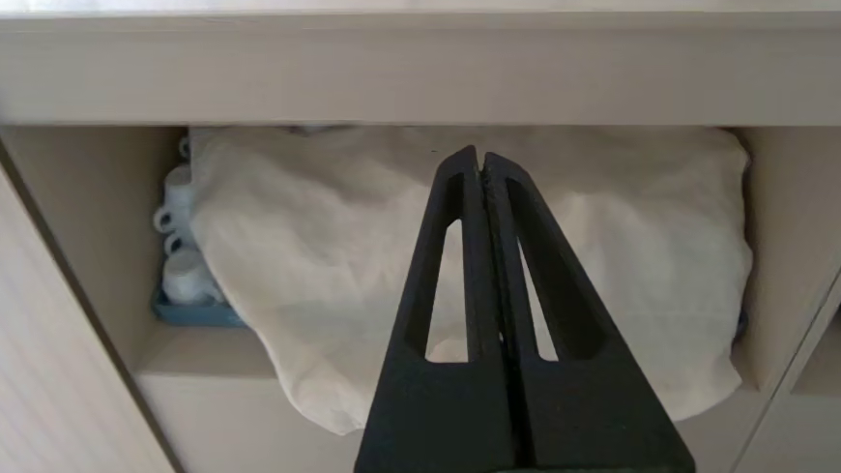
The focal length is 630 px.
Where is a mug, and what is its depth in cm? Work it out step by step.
Pixel: (190, 288)
Edge pixels: (172, 254), (199, 303)
Size in pixels = √((199 - 172)² + (303 - 254)²) = 56 px
Actual size ≈ 7.8 cm
Distance from the camera = focal length · actual size / size in pixels = 630 · 7.8 / 56 = 87.8 cm
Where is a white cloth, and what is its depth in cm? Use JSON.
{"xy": [311, 198], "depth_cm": 80.4}
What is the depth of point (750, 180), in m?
0.80
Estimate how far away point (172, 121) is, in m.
0.56
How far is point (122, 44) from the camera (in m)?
0.51
